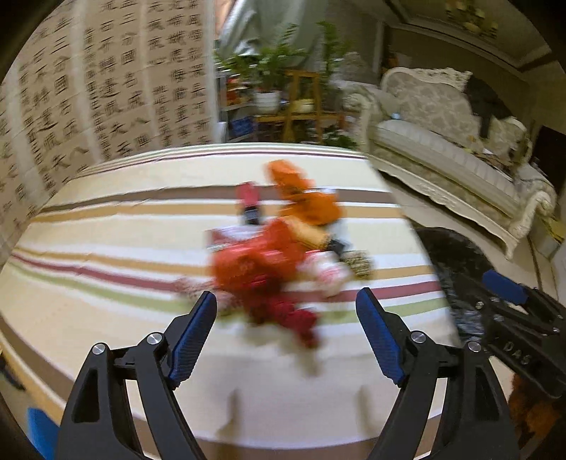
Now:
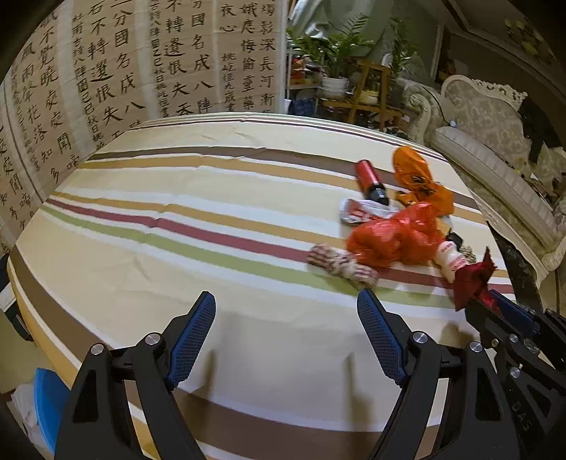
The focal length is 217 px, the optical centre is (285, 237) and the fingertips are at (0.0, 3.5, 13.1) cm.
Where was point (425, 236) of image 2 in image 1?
[278, 253]
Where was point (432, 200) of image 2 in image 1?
[312, 208]
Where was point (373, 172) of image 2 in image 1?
[252, 193]
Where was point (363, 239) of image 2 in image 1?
[217, 266]
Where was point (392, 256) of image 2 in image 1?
[245, 278]
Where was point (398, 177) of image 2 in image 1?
[283, 191]
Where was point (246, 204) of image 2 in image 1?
[139, 246]
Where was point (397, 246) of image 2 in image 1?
[246, 268]
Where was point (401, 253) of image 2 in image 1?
[259, 273]
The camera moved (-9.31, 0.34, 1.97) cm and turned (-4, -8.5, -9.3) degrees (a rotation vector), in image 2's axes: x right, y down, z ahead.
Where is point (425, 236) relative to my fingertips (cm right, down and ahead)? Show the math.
Same point in image 1: (278, 253)
Lens distortion: too large to triangulate
Depth ~ 14.5 cm
Right of the camera ~ 11.0 cm
Down from the camera ~ -0.1 cm
Offset = (right, down, depth) - fingertips = (11.0, -0.1, 14.5) - (0.0, 3.5, 13.1) = (11.0, -3.6, 1.4) cm
Would the fingertips close on that exact spot? no
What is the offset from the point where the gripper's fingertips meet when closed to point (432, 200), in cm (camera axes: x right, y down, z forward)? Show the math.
Same point in image 1: (312, 208)
Lens distortion: too large to triangulate
Depth ~ 18.8 cm
Right of the camera ~ 15.4 cm
Down from the camera ~ -3.9 cm
Offset = (right, down, depth) - fingertips = (15.4, -3.9, 18.8) - (0.0, 3.5, 13.1) = (15.4, -7.4, 5.7) cm
Would the fingertips close on that exact spot? no
